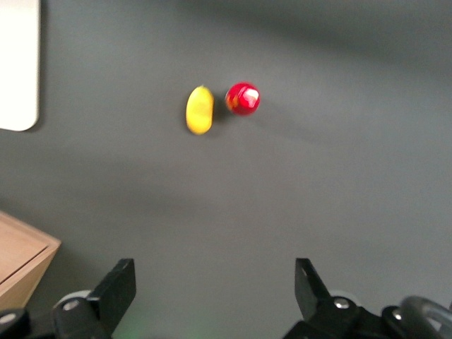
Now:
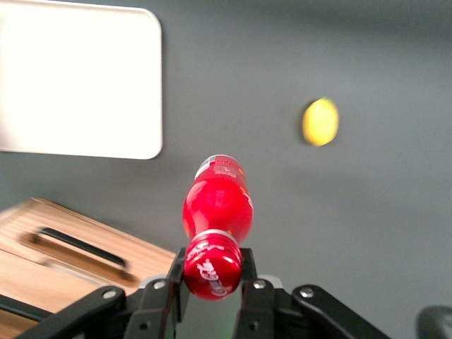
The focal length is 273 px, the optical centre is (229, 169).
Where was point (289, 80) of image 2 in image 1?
[165, 69]
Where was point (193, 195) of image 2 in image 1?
moved
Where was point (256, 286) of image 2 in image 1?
on the gripper
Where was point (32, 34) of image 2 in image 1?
out of view
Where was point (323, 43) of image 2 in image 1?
[200, 37]
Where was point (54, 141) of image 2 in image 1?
out of view
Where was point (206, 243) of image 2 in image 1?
moved
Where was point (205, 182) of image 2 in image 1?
moved
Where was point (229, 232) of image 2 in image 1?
moved
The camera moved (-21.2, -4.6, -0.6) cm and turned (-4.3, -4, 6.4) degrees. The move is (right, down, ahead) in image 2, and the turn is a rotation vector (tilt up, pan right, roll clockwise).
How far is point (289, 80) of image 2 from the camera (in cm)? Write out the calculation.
Match in image 1: (165, 69)
Lens distortion: small
With the camera's turn undone = (165, 69) rotated by (4.3, 4, -6.4) degrees = (171, 54)
Disparity in x = 171 − 289 = -118 px
Pixels from centre = 171 − 229 = -58 px
Depth = (focal length × move right − pixels from centre × move ahead) ÷ disparity = (273 × (-21.2) − (-58) × (-0.6)) ÷ (-118) = (-5787.6 − 34.8) ÷ (-118) = -5822.4 ÷ (-118) = 49.3 cm
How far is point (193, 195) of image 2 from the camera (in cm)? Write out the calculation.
Match in image 1: it moved, so can't triangulate
Depth by eye ≈ 17.9 cm
